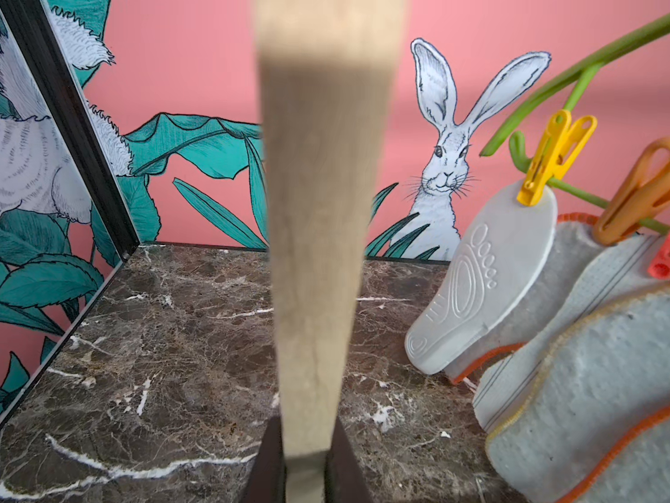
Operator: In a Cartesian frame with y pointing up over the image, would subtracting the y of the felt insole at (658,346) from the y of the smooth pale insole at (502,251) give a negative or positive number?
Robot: positive
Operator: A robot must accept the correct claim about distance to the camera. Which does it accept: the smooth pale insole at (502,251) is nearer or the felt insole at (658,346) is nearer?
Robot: the felt insole is nearer
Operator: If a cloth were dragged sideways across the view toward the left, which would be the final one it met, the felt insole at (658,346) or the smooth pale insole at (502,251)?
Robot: the smooth pale insole
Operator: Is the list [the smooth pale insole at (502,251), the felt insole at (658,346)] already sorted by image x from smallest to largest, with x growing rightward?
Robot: yes
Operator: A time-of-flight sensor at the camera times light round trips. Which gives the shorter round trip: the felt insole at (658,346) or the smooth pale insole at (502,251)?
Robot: the felt insole
